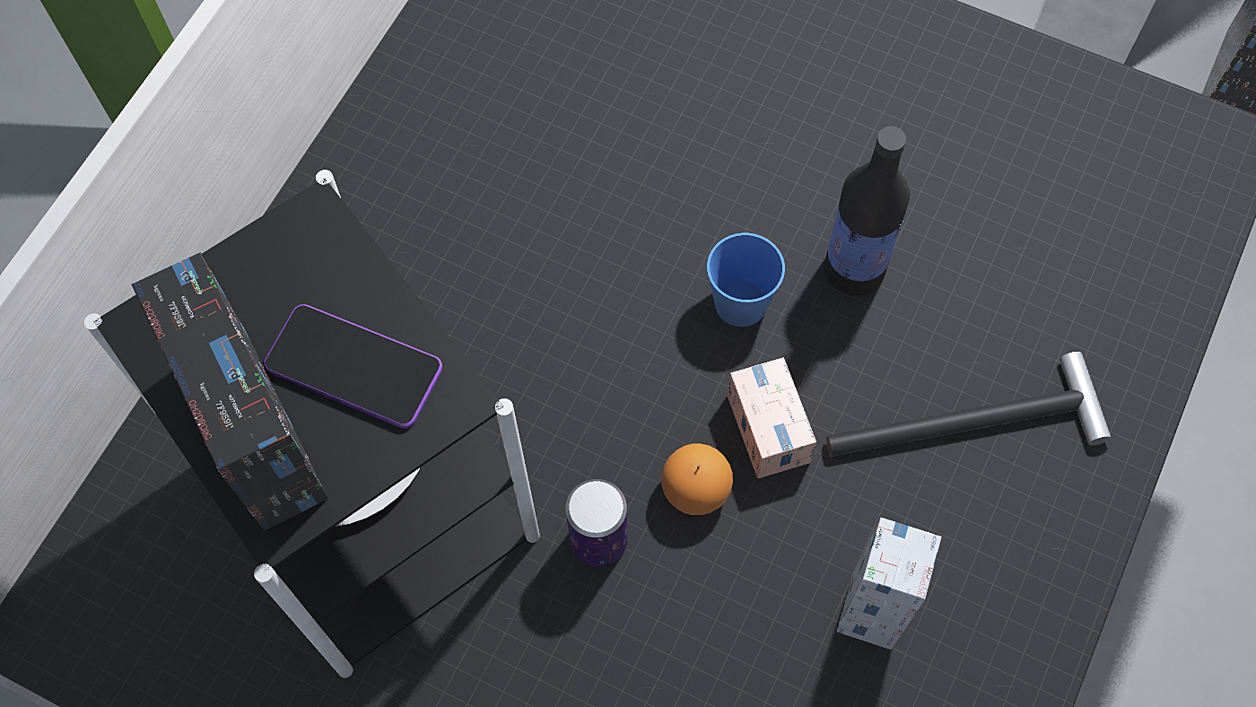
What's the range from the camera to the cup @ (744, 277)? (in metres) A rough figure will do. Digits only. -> 1.9
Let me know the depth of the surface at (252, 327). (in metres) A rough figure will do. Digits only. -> 1.4
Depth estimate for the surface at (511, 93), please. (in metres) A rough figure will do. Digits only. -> 2.0
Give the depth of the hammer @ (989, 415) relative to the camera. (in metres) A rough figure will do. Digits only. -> 1.8
